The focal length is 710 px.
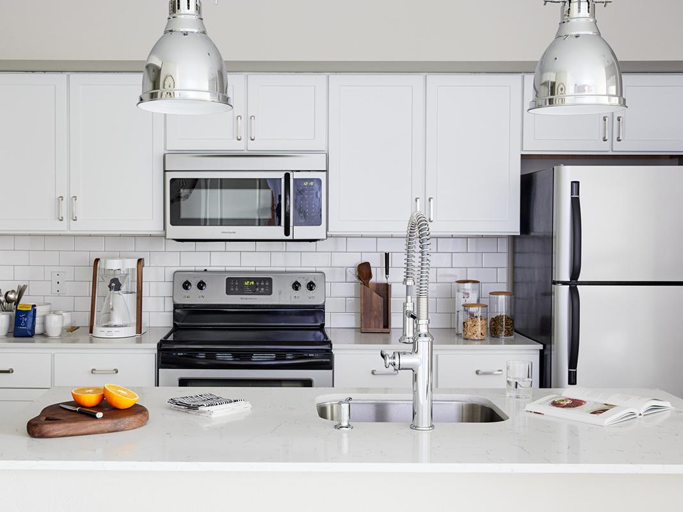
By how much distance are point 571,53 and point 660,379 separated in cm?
212

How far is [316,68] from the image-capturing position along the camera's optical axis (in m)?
3.70

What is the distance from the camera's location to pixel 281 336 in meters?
3.79

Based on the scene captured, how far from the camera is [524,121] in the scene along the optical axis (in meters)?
3.78

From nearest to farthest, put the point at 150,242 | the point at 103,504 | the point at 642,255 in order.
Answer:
1. the point at 103,504
2. the point at 642,255
3. the point at 150,242

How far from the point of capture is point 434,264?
420 cm

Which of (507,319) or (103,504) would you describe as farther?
(507,319)

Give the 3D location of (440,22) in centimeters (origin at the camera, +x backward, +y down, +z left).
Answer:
(-359, -118, -50)

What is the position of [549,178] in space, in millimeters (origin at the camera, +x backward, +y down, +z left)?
(-3501, -379, -1023)

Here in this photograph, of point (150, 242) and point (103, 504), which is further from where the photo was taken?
point (150, 242)

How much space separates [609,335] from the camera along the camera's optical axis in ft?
11.2

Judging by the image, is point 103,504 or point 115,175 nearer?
point 103,504

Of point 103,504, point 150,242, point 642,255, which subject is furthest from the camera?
point 150,242

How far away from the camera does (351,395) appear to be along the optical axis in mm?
2439

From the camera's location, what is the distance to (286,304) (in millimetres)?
4088

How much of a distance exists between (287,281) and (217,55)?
7.56 ft

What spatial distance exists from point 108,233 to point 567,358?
8.01 ft

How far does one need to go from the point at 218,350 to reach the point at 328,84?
59.1 inches

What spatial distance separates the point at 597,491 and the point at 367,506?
0.60m

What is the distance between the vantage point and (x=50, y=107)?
3.72 m

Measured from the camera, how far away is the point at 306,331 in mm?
3972

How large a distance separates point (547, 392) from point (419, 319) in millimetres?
719

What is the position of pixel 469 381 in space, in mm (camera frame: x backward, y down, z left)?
(-3613, 640, -651)
